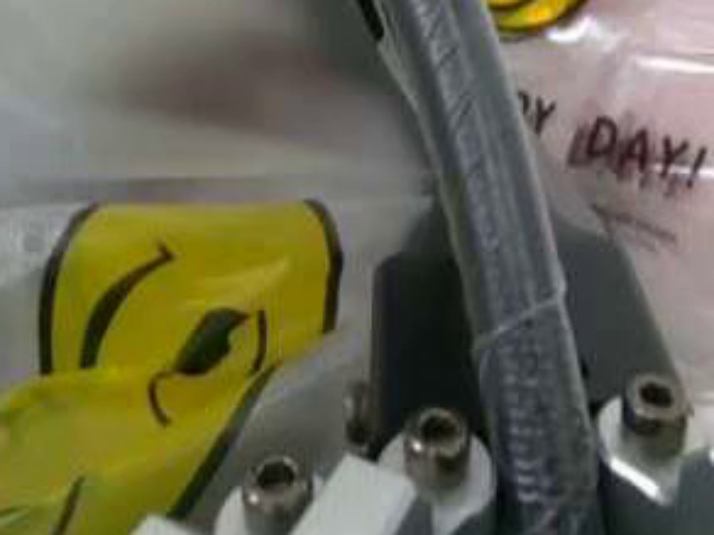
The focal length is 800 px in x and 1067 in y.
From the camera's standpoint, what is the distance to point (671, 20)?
0.32 metres

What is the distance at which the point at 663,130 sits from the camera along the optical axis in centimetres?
32.8

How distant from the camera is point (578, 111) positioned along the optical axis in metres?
0.35

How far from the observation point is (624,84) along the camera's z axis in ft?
1.09

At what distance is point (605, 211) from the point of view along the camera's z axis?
349 mm

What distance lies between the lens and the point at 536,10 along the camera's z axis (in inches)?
13.91

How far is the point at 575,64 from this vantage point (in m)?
0.35

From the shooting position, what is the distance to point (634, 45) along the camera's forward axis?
328mm
